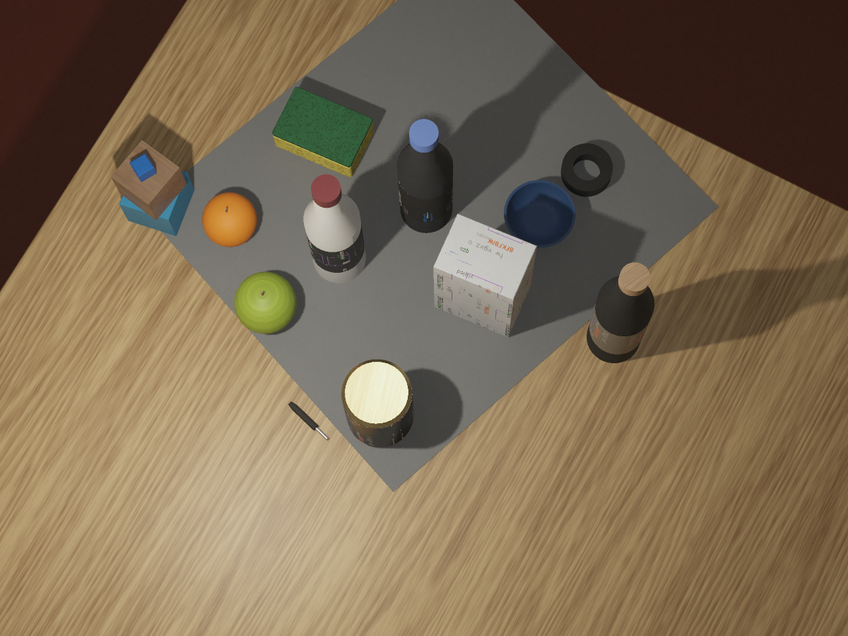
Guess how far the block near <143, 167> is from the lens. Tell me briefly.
Roughly 186 centimetres.
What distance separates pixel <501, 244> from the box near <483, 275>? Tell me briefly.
Straight line: 4 centimetres.
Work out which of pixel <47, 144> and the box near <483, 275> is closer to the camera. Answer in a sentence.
The box near <483, 275> is in front.
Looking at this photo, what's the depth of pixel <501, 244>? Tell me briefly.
181 centimetres, roughly.
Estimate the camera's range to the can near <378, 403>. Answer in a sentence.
The can near <378, 403> sits about 180 centimetres away.
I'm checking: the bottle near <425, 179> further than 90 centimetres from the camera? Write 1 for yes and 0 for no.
1
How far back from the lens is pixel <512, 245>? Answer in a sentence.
Pixel <512, 245> sits about 181 centimetres away.
